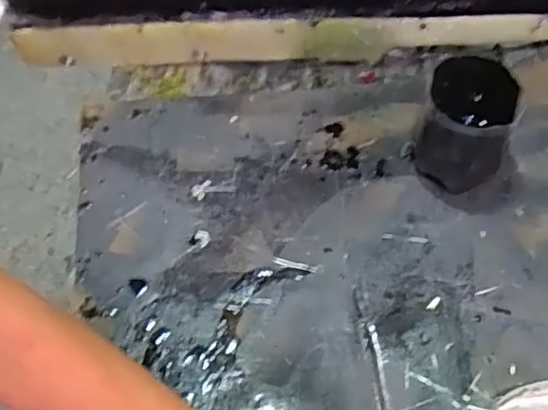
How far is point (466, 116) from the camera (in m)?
0.633
